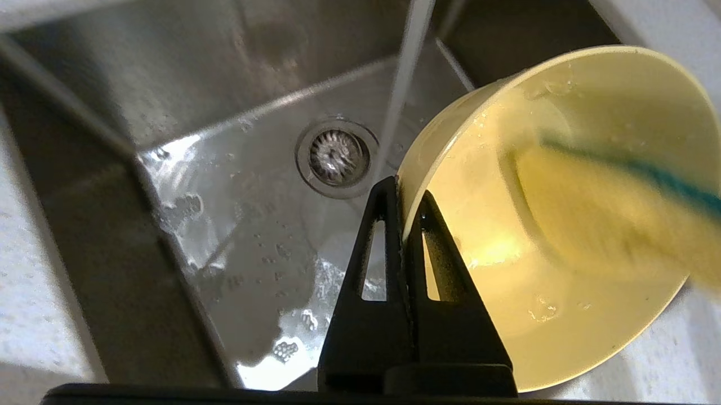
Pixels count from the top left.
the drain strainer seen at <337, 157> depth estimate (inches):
19.2
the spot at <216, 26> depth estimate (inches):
13.3
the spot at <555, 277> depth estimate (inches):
6.8
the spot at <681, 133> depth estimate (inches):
5.1
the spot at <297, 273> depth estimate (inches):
17.2
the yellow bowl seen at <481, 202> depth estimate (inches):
7.0
